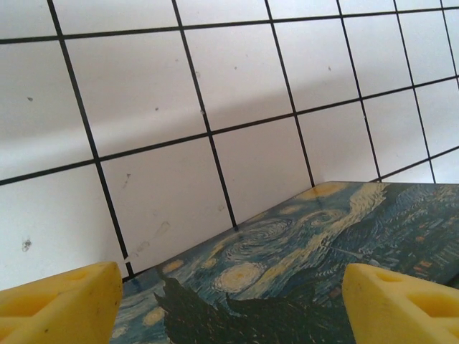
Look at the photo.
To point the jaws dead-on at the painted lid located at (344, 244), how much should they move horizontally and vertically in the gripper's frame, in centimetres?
right: 6.8 cm, then down: 4.2 cm
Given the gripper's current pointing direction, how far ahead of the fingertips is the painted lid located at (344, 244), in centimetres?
6.5 cm
